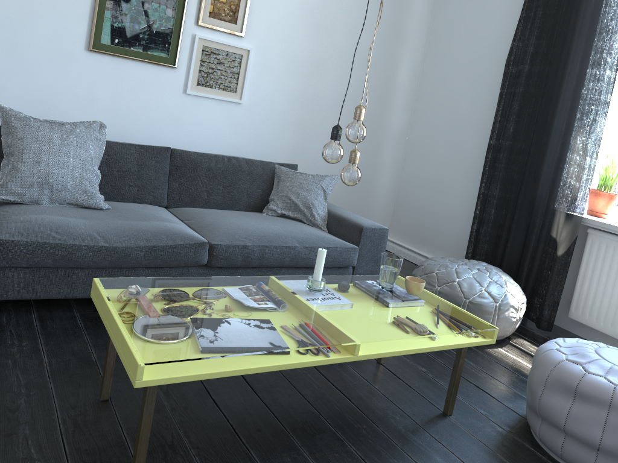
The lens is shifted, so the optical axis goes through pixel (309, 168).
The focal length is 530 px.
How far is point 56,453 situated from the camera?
1.52 metres

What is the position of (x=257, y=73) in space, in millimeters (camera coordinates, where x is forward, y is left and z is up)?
(3904, 379, 698)

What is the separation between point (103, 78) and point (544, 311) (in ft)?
10.3

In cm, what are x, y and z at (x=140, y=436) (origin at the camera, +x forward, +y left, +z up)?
(143, 45, -72)

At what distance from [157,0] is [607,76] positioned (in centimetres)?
284

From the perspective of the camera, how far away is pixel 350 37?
428 centimetres

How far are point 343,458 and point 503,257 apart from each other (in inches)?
91.6

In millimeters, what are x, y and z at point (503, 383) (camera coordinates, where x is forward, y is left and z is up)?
(2526, -925, -1025)

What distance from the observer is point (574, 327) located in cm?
347

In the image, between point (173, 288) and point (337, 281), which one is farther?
point (337, 281)

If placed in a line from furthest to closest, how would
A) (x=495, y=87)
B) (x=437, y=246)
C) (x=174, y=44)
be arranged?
(x=437, y=246) > (x=495, y=87) > (x=174, y=44)

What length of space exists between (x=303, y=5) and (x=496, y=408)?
297 cm

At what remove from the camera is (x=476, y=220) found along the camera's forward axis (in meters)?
3.90

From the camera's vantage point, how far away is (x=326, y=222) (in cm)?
349

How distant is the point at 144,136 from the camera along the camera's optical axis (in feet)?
11.7

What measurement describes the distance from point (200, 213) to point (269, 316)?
8.22m

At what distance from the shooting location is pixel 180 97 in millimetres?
3637

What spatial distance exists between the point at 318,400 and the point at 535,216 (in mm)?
2105

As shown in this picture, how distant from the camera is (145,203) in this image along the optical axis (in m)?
3.19

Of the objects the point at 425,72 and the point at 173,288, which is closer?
the point at 425,72

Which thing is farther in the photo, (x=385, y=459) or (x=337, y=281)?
(x=337, y=281)

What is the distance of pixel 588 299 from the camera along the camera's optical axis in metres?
3.32

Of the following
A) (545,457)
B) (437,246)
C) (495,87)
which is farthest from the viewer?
(437,246)
